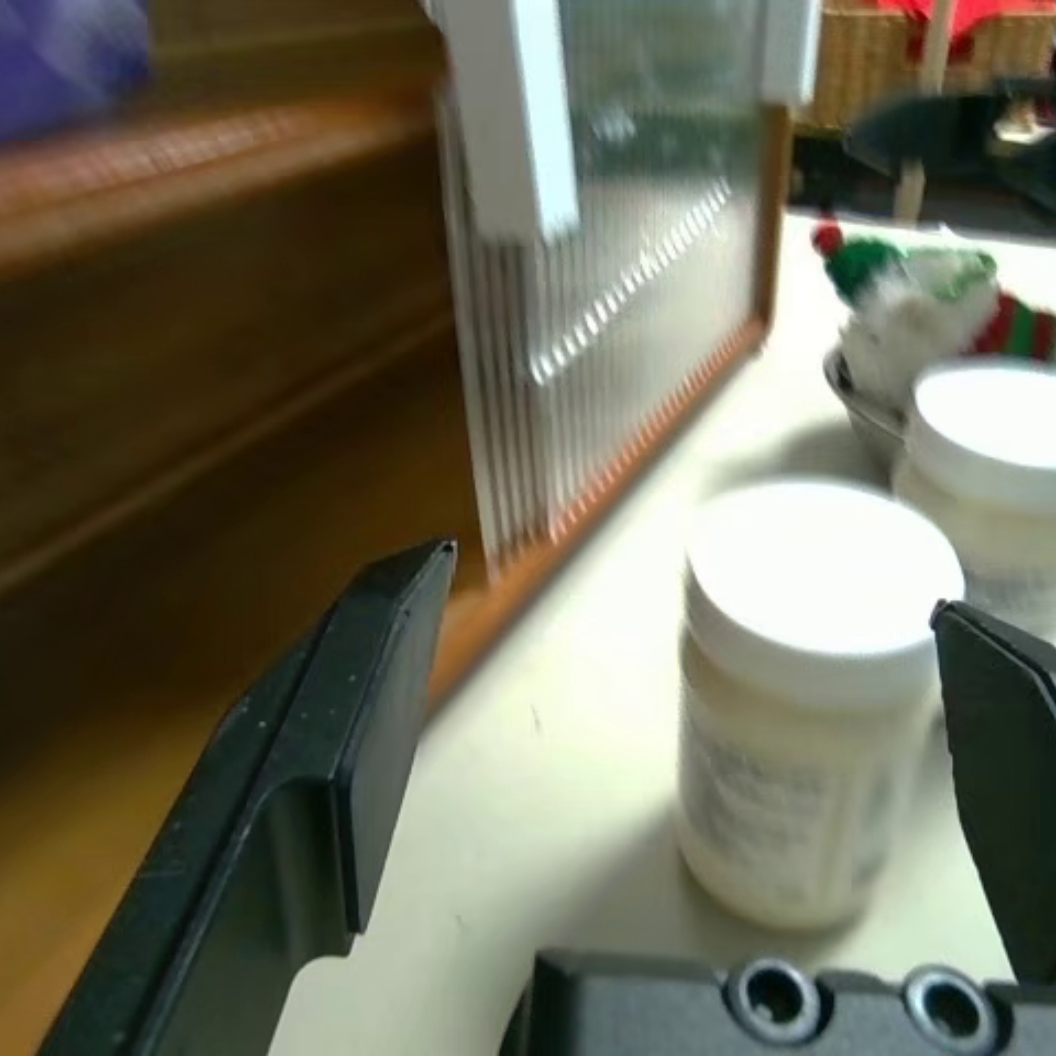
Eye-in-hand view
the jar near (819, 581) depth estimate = 167 mm
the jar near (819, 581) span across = 50 mm
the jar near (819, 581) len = 101 mm
